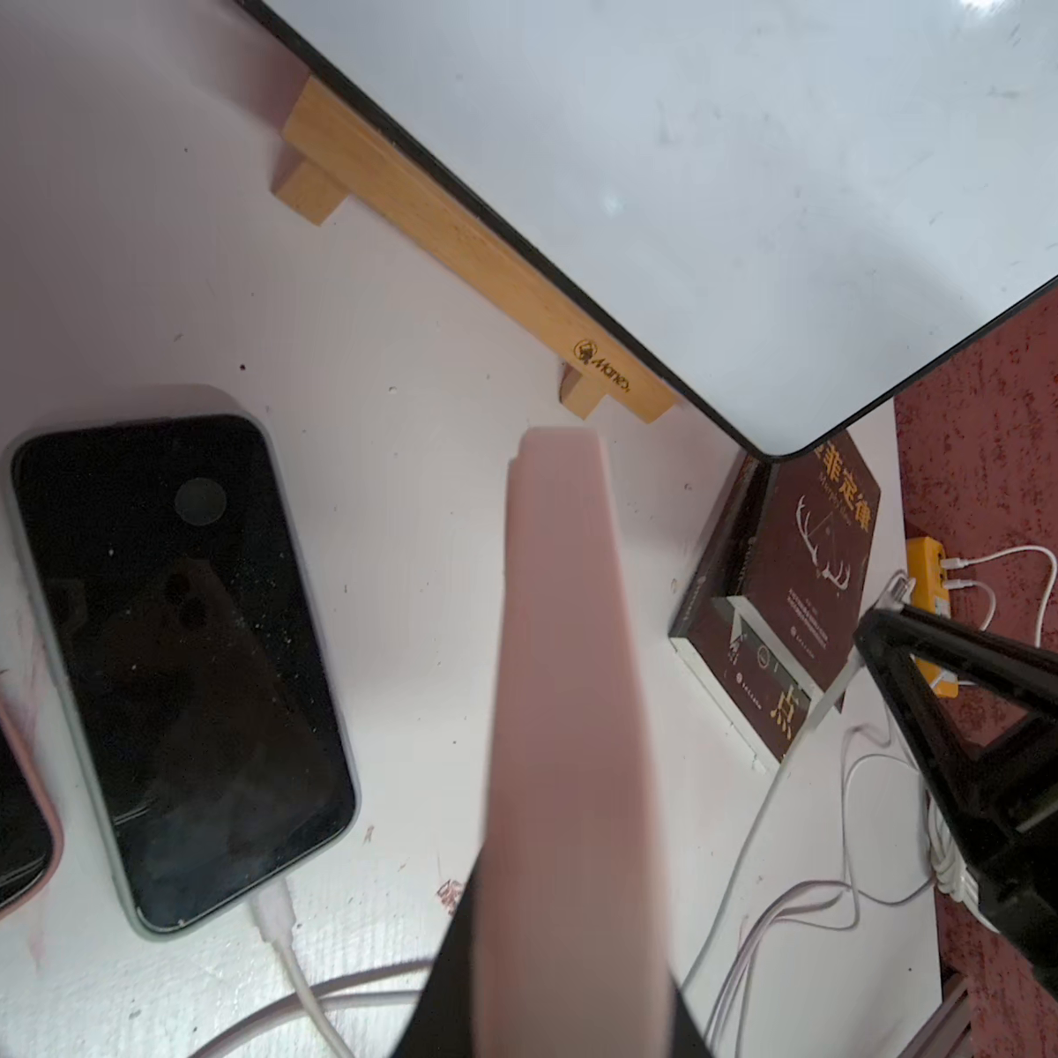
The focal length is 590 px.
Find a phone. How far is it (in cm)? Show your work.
Location: (152, 509)
Endpoints: (129, 423), (246, 891)
Size in pixels = sqrt((246 - 129)**2 + (891 - 423)**2) = 482 px
True size ~ 15.0 cm
Depth = focal length * true size / size in pixels = 590 * 15.0 / 482 = 18.4 cm
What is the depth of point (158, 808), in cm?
18.5
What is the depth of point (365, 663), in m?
0.240
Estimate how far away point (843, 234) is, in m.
0.262
